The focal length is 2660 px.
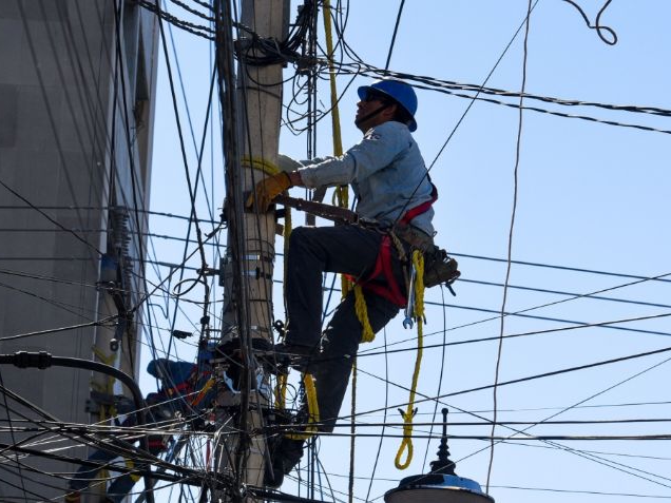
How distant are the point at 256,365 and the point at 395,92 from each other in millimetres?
2760

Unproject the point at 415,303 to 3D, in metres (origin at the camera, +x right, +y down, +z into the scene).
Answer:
(0.45, 0.29, 14.93)

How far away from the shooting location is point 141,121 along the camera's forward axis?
33.3 metres

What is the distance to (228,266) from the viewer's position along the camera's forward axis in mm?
14891

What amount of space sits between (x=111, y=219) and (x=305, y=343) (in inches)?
391

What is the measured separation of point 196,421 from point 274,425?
460mm

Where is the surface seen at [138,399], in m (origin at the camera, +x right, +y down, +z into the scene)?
(-1.16, 0.87, 15.65)

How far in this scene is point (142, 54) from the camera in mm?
31201

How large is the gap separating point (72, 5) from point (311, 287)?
10923mm

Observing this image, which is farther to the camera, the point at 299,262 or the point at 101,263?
the point at 101,263

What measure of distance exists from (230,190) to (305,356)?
408 cm

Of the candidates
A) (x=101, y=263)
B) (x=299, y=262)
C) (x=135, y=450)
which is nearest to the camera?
(x=135, y=450)

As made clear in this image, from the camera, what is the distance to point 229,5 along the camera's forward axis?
9736 mm

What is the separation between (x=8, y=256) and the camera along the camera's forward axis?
23.6 m

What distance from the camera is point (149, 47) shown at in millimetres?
32310

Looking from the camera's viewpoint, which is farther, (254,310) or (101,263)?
(101,263)

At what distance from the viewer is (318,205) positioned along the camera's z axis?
15119 millimetres

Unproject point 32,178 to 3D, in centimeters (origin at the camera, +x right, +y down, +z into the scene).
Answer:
(-274, -66, 2404)

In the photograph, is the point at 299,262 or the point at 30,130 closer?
the point at 299,262

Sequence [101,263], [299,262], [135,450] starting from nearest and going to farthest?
[135,450], [299,262], [101,263]

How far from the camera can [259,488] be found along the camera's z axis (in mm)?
13196

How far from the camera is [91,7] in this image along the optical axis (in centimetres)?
2489

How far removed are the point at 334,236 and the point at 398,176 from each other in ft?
2.95
